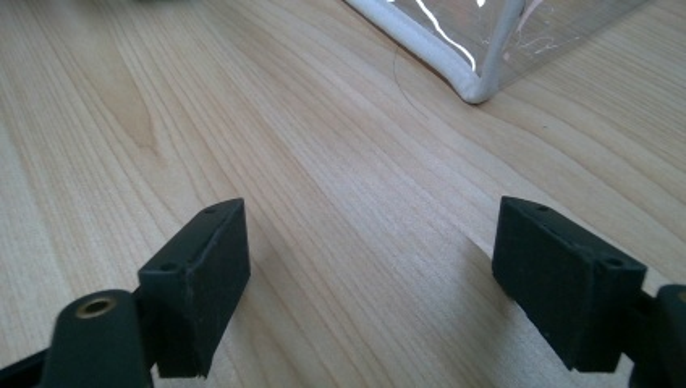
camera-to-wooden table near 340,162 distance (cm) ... 12.3
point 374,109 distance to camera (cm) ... 13.5
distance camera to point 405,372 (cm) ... 9.0
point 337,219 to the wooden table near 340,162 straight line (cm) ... 2.2
